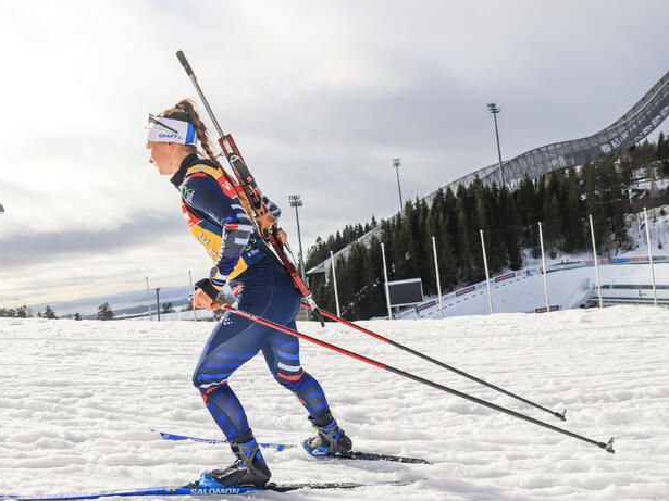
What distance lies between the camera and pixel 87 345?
1000 cm

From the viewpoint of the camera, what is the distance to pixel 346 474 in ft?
10.7

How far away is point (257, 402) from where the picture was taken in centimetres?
523

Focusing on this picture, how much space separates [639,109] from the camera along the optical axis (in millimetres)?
70126

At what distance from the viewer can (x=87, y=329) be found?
495 inches

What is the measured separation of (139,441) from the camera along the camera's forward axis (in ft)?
13.6

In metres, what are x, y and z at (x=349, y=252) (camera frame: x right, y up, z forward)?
(1.37, -0.21, 50.36)

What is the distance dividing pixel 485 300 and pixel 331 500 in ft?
107

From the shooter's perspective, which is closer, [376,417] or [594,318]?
[376,417]

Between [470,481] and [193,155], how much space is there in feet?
7.46

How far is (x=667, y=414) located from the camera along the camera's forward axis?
3886mm

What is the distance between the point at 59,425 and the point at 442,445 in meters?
2.91

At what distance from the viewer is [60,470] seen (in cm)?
358

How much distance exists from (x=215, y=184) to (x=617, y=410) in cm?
321

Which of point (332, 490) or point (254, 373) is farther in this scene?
point (254, 373)

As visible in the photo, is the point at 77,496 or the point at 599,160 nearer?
the point at 77,496

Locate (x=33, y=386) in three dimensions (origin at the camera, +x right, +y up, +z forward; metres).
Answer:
(-3.03, -1.38, 6.23)

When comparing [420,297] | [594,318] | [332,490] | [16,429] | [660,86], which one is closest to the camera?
[332,490]

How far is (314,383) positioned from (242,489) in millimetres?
708

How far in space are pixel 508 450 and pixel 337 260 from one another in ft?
161

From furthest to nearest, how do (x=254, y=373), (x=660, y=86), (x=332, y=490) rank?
(x=660, y=86)
(x=254, y=373)
(x=332, y=490)

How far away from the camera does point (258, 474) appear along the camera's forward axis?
307cm

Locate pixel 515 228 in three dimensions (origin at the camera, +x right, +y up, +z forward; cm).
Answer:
(1559, 186, 4950)
